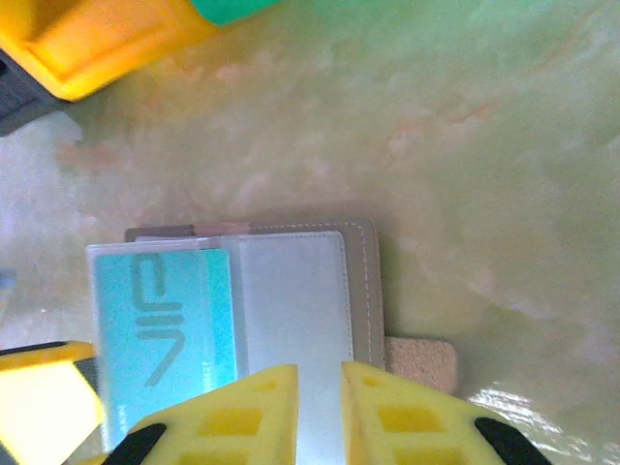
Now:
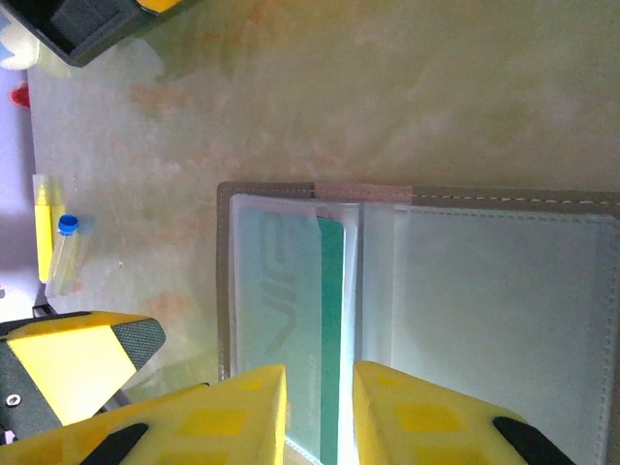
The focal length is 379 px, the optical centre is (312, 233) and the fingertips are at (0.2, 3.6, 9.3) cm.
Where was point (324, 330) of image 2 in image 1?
[215, 338]
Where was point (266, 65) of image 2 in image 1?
[157, 138]
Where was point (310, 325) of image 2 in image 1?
[202, 338]
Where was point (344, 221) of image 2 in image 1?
[222, 249]
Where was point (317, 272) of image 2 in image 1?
[206, 292]
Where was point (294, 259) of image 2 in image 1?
[180, 286]
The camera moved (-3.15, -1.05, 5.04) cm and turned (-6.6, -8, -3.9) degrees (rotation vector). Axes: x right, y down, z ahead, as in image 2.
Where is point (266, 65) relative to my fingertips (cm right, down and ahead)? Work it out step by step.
In image 1: (157, 138)
Lens distortion: small
Without the rotation = (157, 138) rotated by (6.6, 8, 3.9) degrees = (219, 87)
Disparity in x = 219 - 266 = -47 px
Pixels from centre = 219 - 312 = -93 px
Depth = (focal length * move right - pixels from centre * move ahead) / disparity = (379 * (-3.15) - (-93) * 5.04) / (-47) = (-1193.85 - (-468.72)) / (-47) = -725.13 / (-47) = 15.4 cm
Right of the camera = (x - centre x) * depth / focal length = (266 - 312) * 15.4 / 379 = -1.9 cm
Down from the camera = (y - centre y) * depth / focal length = (65 - 233) * 15.4 / 379 = -6.8 cm
From the fingertips = (right, down, depth) - fingertips = (-1.9, -6.8, 15.4) - (0.2, 3.6, 9.3) = (-2.1, -10.4, 6.1) cm
Between the fingers? no
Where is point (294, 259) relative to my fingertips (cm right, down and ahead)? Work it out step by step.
In image 1: (180, 286)
Lens distortion: small
Without the rotation = (180, 286) rotated by (6.6, 8, 3.9) degrees = (236, 234)
Disparity in x = 236 - 294 = -58 px
Pixels from centre = 236 - 312 = -76 px
Depth = (focal length * move right - pixels from centre * move ahead) / disparity = (379 * (-3.15) - (-76) * 5.04) / (-58) = (-1193.85 - (-383.04)) / (-58) = -810.81 / (-58) = 14.0 cm
Right of the camera = (x - centre x) * depth / focal length = (294 - 312) * 14.0 / 379 = -0.7 cm
Down from the camera = (y - centre y) * depth / focal length = (259 - 233) * 14.0 / 379 = 1.0 cm
From the fingertips = (right, down, depth) - fingertips = (-0.7, 1.0, 14.0) - (0.2, 3.6, 9.3) = (-0.9, -2.6, 4.7) cm
Between the fingers? no
